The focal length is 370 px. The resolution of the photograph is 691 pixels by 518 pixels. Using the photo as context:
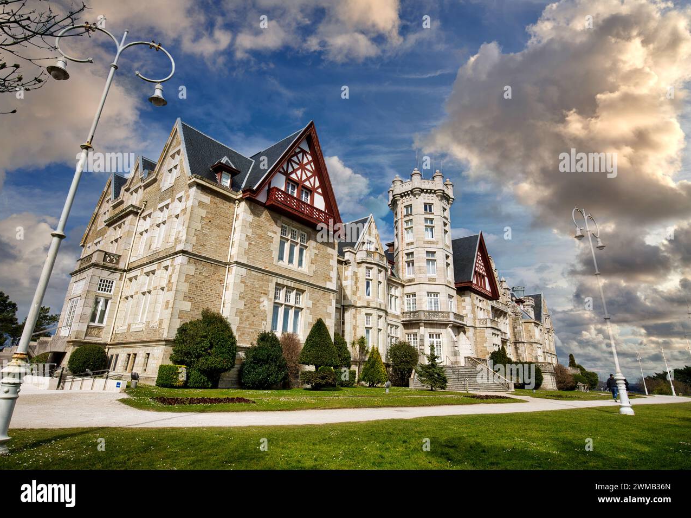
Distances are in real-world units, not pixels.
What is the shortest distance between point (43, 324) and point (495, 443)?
72.0 m

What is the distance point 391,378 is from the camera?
3456 centimetres

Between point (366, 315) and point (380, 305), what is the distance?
7.01 ft

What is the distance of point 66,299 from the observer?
84.8ft

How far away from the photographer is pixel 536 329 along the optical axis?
67.5 m

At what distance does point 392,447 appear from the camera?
7336 mm

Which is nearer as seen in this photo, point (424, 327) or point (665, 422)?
point (665, 422)

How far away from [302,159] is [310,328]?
13.0 meters

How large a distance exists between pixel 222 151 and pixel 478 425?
25.9 metres

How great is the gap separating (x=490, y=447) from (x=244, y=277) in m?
18.4

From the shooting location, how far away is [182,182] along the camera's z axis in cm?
2426

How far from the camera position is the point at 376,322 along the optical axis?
3447 cm

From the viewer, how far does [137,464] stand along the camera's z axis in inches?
215

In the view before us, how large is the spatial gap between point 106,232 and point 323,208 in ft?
61.5

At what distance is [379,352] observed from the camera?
32.4 meters

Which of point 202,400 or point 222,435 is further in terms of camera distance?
point 202,400

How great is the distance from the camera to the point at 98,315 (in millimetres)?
24417

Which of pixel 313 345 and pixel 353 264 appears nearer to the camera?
pixel 313 345

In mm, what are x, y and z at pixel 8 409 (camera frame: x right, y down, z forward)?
(-5753, 2575, 6289)

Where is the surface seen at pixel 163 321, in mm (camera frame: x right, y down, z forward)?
(-10036, 3447, 20304)

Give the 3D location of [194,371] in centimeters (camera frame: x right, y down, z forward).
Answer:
(-772, 579, 1888)
